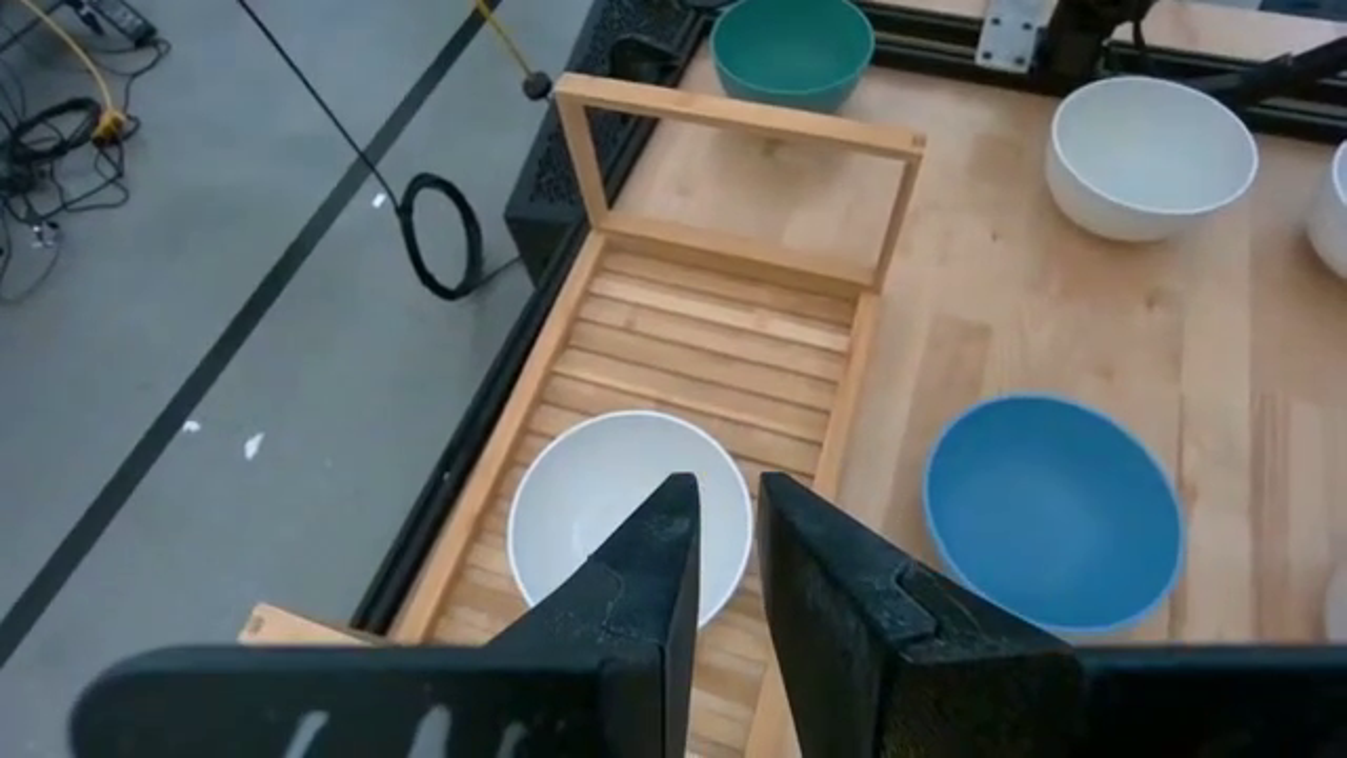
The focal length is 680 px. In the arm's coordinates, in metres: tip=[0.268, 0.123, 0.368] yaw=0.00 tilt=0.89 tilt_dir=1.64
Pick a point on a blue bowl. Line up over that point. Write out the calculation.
Blue bowl: at (1055, 514)
Where the gripper would land: (746, 713)
Error right in the picture ≈ 0.217 m
Error up in the picture ≈ 0.121 m
Picture right, in the arm's axes = (cos(yaw), sin(yaw)) = (cos(0.00), sin(0.00)) = (1.000, 0.000)
Picture up, in the arm's axes = (-sin(yaw), cos(yaw)) = (0.000, 1.000)
Move = error right · picture right + error up · picture up = 0.217 · (1.000, 0.000) + 0.121 · (0.000, 1.000) = (0.217, 0.121) m
Goal = tip + move = (0.268, 0.123) + (0.217, 0.121) = (0.485, 0.244) m
Distance to move = √(0.217² + 0.121²) = 0.248 m
Lined up to begin with (within 0.02 m)? 0.248 ≥ 0.02, so no
